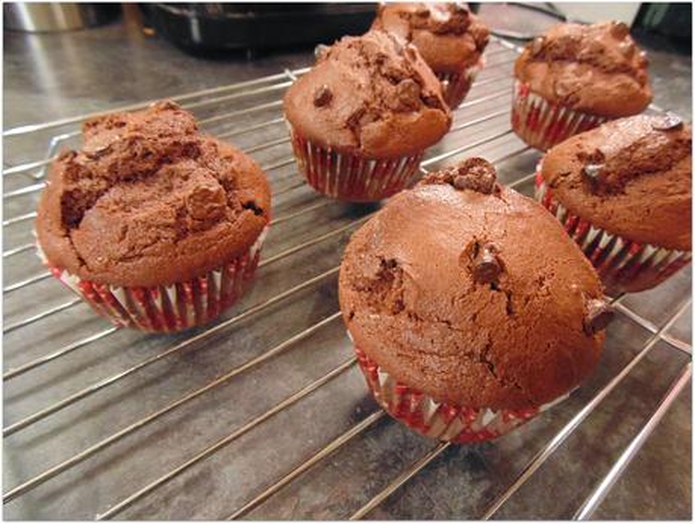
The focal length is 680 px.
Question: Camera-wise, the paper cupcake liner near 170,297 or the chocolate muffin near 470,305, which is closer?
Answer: chocolate muffin

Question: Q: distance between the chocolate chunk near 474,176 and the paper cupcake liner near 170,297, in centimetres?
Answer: 10.2

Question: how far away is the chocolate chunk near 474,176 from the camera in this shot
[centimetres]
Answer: 20.0

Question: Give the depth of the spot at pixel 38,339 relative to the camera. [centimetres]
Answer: 23.7

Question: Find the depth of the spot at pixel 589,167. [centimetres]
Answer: 23.5

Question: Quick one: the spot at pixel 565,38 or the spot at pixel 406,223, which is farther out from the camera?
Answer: spot at pixel 565,38

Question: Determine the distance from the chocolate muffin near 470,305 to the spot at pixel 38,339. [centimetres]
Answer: 15.2

